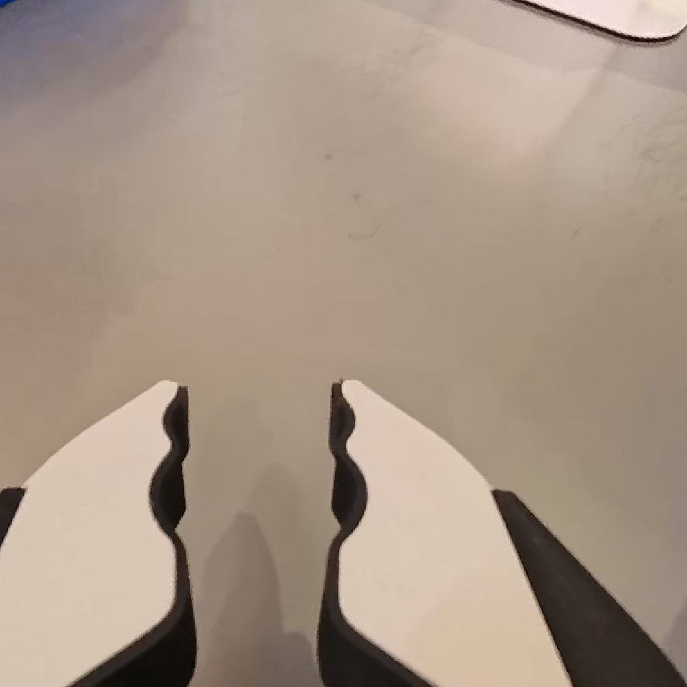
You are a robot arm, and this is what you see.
Can you tell me whether point (x=284, y=462) or point (x=300, y=660) is closer to the camera? -> point (x=300, y=660)
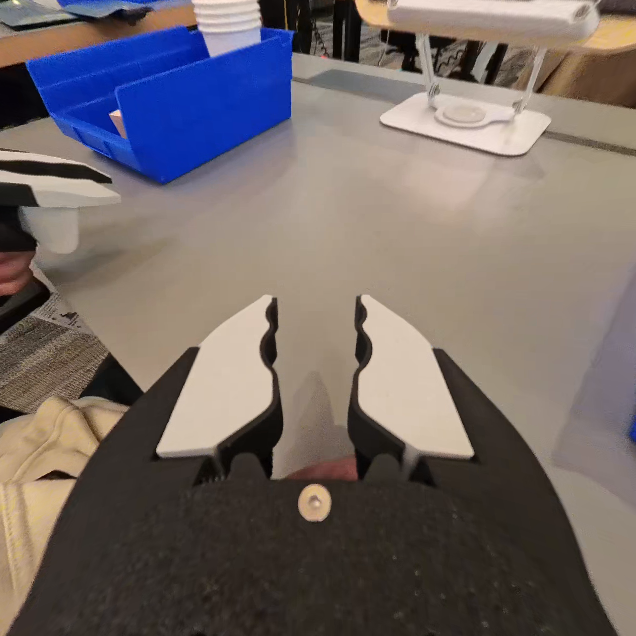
Can you tell me whether point (x=322, y=134) or point (x=23, y=387) is closer to the camera? -> point (x=322, y=134)
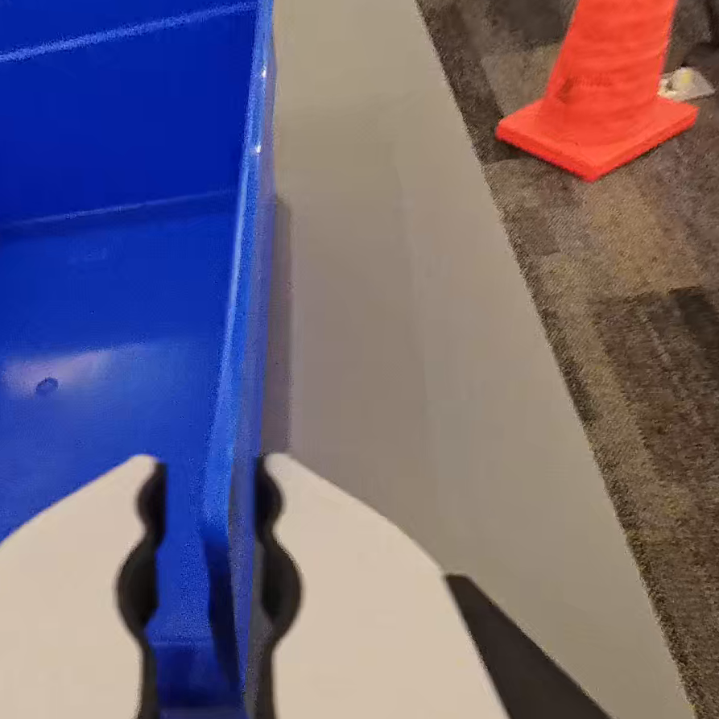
Can you tell me whether point (x=359, y=203) or point (x=141, y=680) is closer to the camera? -> point (x=141, y=680)
